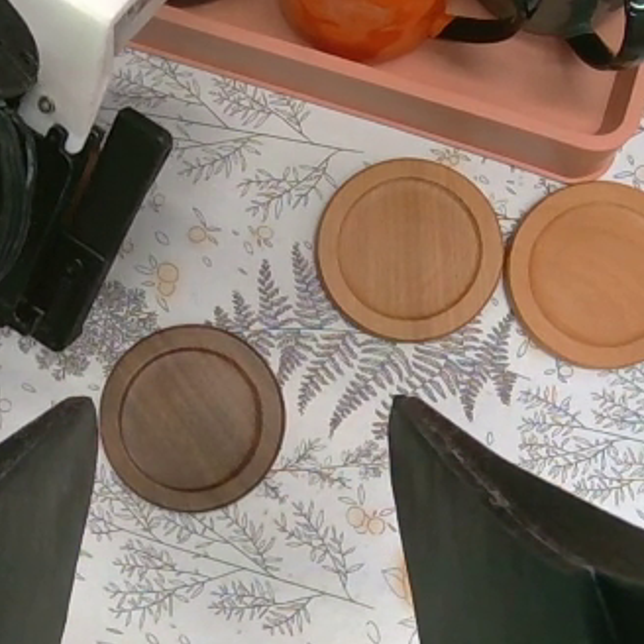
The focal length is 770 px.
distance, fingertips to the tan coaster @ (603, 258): 11.1in
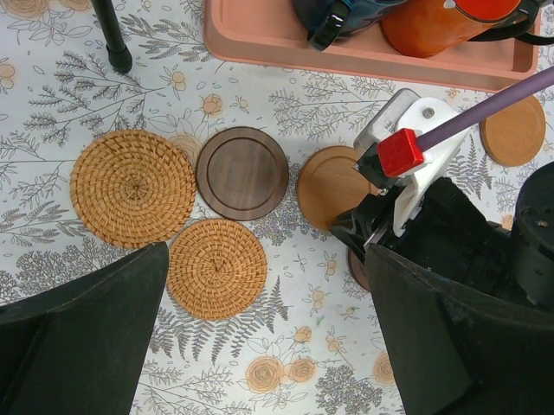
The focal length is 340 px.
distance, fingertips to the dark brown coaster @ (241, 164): 7.4in
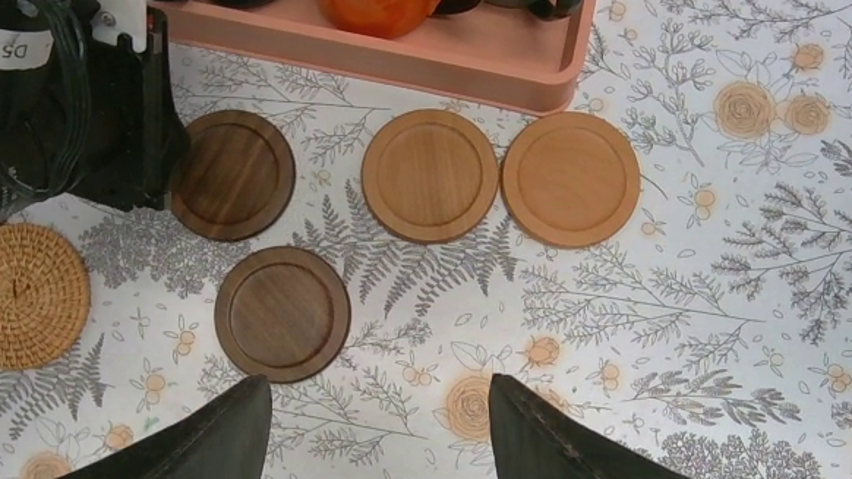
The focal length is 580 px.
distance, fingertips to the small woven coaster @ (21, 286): 13.5in
